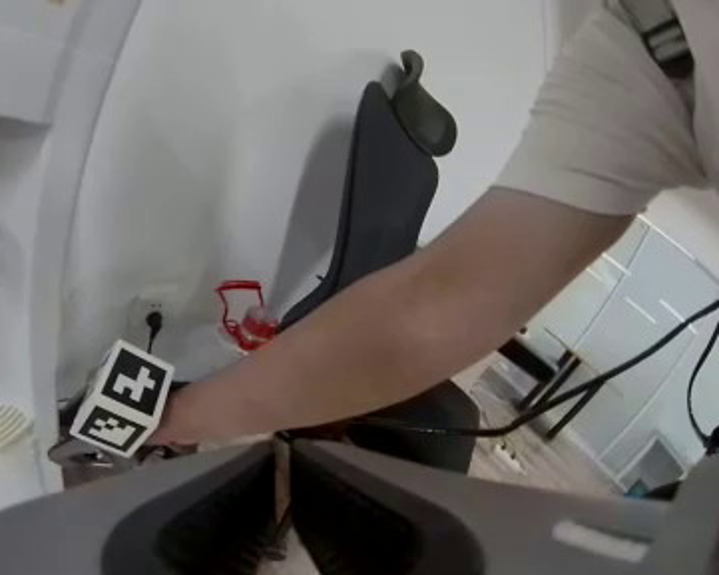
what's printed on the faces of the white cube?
black-and-white square fiducial-style markers
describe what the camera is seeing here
A person's bare arm reaches across the view toward a cube with printed markers, with a dark office chair against a white wall behind and a gripper at the bottom edge.
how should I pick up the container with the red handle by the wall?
Grip it by the red handle and lift it upright in case there is liquid inside.
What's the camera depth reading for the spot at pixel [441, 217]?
Around 137 centimetres.
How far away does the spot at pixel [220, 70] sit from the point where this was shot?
The spot at pixel [220, 70] sits about 39 centimetres away.
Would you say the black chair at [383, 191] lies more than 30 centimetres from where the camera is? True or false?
true
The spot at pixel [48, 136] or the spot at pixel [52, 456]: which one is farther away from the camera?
The spot at pixel [52, 456], it's more distant.
